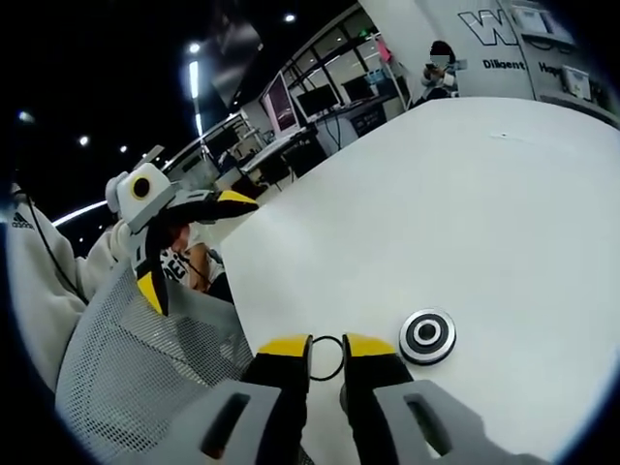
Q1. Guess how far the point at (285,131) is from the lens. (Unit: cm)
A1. 75.9 cm

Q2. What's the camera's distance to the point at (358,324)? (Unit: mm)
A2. 172 mm

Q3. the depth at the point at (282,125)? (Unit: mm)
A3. 757 mm

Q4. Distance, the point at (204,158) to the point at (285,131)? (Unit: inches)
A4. 198.2 in

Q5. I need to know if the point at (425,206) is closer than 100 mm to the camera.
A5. no

